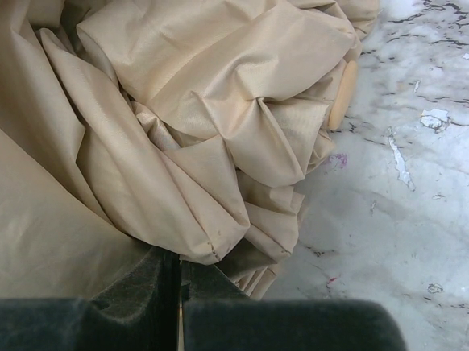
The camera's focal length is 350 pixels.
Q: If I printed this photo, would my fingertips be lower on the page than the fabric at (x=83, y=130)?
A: yes
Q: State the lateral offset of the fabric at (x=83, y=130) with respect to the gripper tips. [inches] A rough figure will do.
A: left: 1 inch
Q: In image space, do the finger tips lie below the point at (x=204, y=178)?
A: yes
